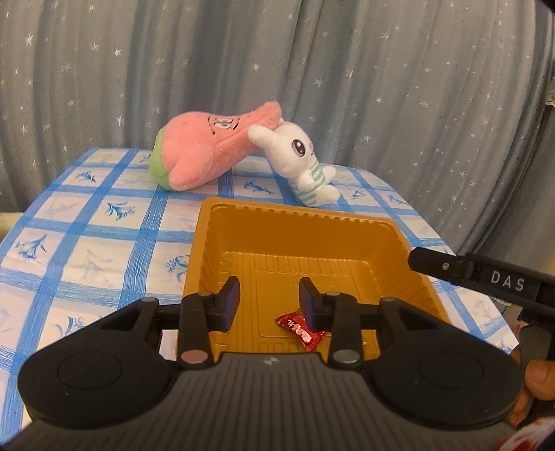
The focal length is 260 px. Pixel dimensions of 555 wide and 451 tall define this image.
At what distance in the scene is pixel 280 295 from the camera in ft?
0.96

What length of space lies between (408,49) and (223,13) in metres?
0.53

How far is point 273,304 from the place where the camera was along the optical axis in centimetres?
28.1

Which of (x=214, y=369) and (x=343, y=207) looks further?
(x=343, y=207)

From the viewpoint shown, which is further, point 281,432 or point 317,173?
point 317,173

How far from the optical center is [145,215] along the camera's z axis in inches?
14.29

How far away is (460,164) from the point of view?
0.84m

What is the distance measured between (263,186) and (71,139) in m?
0.56

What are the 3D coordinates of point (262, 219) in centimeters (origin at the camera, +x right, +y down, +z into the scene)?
(-1.1, 0.0, 31.8)

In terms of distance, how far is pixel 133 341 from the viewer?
0.201 feet

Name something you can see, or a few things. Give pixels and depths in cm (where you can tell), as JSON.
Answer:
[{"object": "orange tray", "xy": [208, 250], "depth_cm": 25.9}, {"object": "red candy", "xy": [301, 330]}]

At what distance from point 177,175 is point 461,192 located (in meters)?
1.10

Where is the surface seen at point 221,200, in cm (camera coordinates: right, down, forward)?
(-5.9, -2.3, 30.9)

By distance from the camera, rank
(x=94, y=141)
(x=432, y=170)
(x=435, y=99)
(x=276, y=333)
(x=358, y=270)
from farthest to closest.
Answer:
(x=432, y=170) → (x=435, y=99) → (x=94, y=141) → (x=358, y=270) → (x=276, y=333)

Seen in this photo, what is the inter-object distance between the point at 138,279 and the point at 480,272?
31.7 centimetres

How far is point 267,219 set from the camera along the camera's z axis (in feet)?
1.05

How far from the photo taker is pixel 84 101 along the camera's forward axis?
1.593ft

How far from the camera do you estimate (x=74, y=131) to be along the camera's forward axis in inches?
20.63
